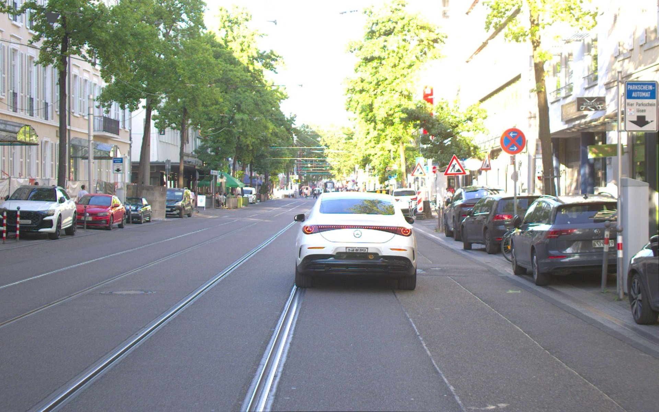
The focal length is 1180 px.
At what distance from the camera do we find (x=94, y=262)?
24.1 meters

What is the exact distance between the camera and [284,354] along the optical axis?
11199mm

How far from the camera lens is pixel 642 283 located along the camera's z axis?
46.1ft

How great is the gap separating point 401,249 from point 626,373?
6.68 meters

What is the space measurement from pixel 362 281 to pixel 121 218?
32.8m

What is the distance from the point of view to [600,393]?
29.5 ft

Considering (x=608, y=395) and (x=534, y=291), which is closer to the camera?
(x=608, y=395)

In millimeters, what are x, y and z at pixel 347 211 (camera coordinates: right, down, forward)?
(295, 141, 17167)

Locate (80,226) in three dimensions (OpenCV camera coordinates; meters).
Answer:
(-8.60, 0.83, 40.94)

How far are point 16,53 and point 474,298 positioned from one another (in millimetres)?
39448

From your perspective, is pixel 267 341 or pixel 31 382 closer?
pixel 31 382

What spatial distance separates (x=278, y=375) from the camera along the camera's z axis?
32.4ft

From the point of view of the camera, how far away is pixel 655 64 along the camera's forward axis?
32085 millimetres

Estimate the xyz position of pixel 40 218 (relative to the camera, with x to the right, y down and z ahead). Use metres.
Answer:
(-9.06, 0.51, 37.13)

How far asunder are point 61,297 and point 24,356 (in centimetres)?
576

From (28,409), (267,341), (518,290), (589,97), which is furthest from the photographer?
(589,97)

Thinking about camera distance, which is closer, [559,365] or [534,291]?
[559,365]

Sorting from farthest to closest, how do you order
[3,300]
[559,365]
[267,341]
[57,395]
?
[3,300] > [267,341] > [559,365] > [57,395]

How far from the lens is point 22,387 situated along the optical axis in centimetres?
902

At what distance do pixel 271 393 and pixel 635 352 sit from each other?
4234 millimetres

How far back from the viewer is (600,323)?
14.2m

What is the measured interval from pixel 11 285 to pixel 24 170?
36502mm

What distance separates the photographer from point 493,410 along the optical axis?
8.32 m
